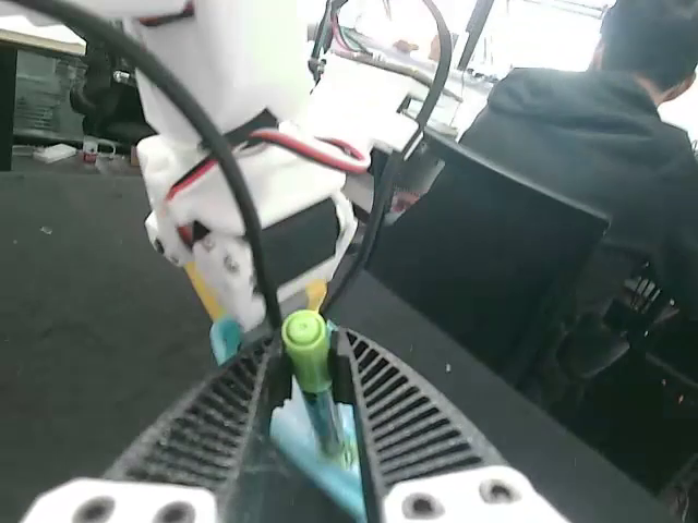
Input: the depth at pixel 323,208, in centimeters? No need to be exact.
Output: 18 centimeters.
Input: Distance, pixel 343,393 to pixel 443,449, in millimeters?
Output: 38 millimeters.
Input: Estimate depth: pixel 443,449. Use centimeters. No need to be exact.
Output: 9 centimeters.
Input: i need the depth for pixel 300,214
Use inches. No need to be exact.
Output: 7 inches.
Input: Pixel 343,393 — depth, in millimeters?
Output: 122 millimeters.
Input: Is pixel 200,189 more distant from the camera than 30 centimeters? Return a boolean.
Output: False
